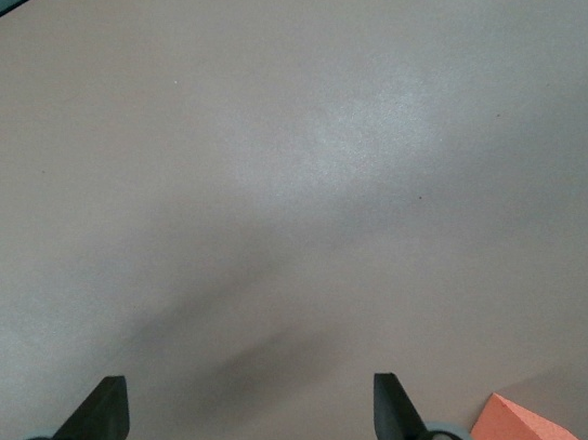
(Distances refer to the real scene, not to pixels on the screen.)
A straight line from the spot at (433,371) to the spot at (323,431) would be 3 in long.
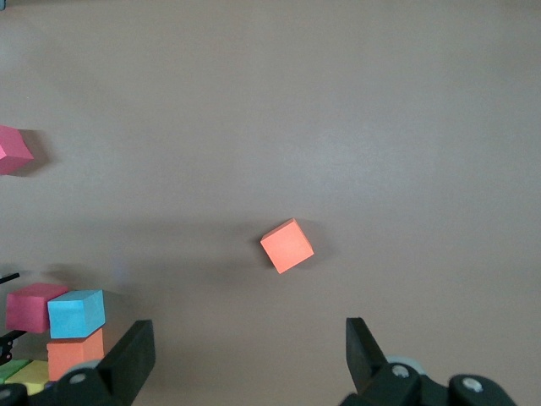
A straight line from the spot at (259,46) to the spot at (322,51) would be 4 in long.
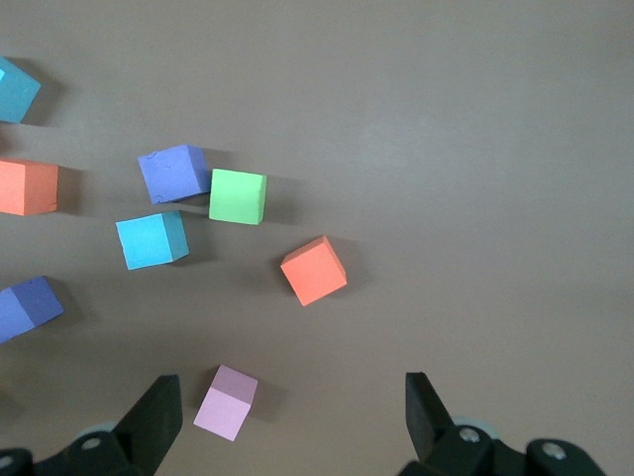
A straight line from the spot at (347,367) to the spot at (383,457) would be 6 in long.
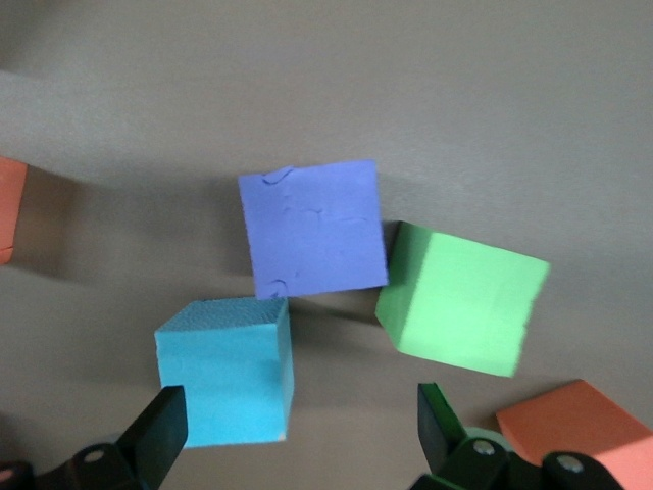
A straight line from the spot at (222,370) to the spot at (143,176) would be 5 in long.
